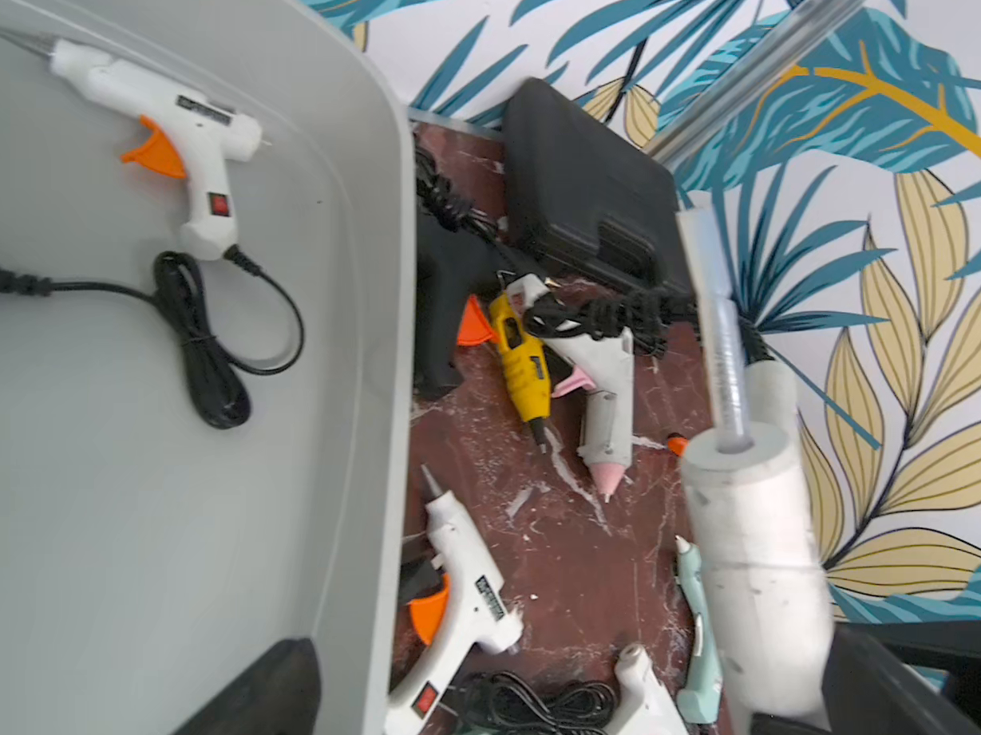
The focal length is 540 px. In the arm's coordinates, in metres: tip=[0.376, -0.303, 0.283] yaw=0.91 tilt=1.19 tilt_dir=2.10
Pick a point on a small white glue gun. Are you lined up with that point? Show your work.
Small white glue gun: at (644, 727)
Spot straight below the gripper: (205, 702)
Gap right in the image ≈ 0.280 m
Gap up in the image ≈ -0.012 m
Image right, in the arm's axes = (cos(yaw), sin(yaw)) = (cos(0.91), sin(0.91)) = (0.614, 0.790)
Image up, in the arm's axes = (-sin(yaw), cos(yaw)) = (-0.790, 0.614)
Move = gap right * image right + gap up * image up = 0.280 * (0.614, 0.790) + (-0.012) * (-0.790, 0.614) = (0.181, 0.214) m
Goal = tip + move = (0.376, -0.303) + (0.181, 0.214) = (0.557, -0.089) m
Length of the move = sqrt(0.181^2 + 0.214^2) = 0.280 m
Lined up (within 0.02 m)? 0.280 >= 0.02, so no
